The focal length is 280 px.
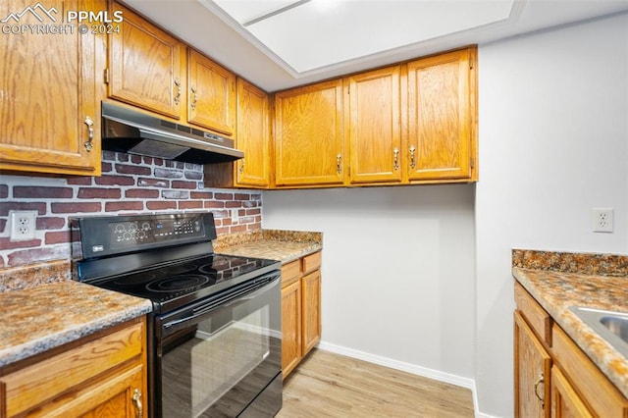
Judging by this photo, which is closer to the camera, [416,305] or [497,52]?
[497,52]

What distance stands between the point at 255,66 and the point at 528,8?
1.52m

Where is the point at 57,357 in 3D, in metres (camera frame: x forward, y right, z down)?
(0.78, -0.71, 0.41)

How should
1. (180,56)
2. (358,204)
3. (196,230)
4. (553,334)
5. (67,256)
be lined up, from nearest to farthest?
1. (553,334)
2. (67,256)
3. (180,56)
4. (196,230)
5. (358,204)

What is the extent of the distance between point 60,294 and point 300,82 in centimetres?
192

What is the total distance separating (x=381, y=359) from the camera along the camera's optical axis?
2238mm

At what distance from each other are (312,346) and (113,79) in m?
2.20

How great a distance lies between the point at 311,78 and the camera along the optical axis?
212 cm

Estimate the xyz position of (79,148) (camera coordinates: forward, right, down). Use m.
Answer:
(1.13, -0.94, -0.24)

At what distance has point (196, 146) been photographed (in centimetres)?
151

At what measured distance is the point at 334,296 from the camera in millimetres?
2424

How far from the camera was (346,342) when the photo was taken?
2375 millimetres

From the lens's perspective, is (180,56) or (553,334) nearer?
(553,334)

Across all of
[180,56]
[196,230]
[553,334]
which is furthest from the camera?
[196,230]

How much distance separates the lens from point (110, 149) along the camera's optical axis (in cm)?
148

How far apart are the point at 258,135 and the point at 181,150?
0.74 m

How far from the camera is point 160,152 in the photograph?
63.4 inches

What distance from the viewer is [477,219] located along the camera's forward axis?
166 cm

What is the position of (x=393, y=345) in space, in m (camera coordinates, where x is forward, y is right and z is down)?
(2.21, 0.63, 1.07)

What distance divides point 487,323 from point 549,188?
0.82m

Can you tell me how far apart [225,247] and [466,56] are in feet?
6.79

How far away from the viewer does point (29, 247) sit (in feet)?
3.92

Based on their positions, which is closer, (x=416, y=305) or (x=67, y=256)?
(x=67, y=256)
